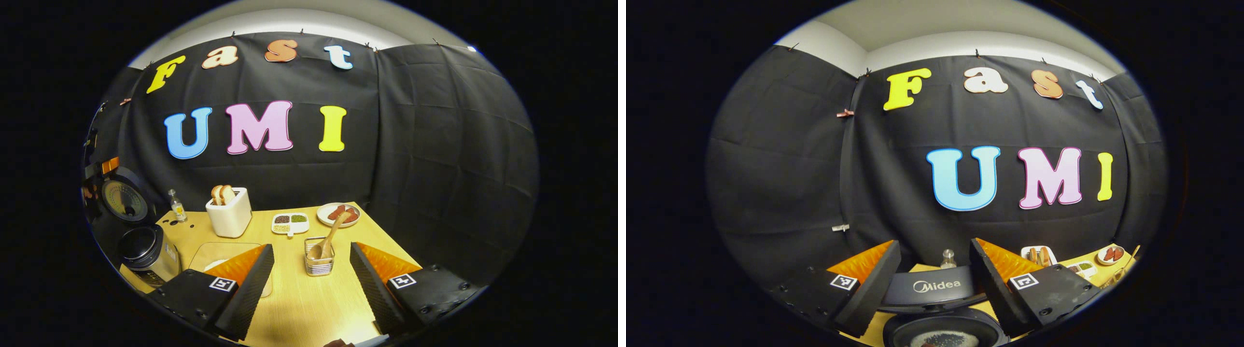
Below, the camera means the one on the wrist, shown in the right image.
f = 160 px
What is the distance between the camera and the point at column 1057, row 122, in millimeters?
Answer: 534 mm, roughly.
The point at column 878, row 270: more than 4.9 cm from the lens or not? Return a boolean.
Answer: true
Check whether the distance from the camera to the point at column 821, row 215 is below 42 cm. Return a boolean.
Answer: false
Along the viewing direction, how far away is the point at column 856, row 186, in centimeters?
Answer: It's about 75.0 cm away.
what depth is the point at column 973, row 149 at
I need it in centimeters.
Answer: It's 64.5 cm away.
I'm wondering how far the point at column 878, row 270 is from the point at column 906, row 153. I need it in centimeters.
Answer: Somewhere around 67.2 cm.
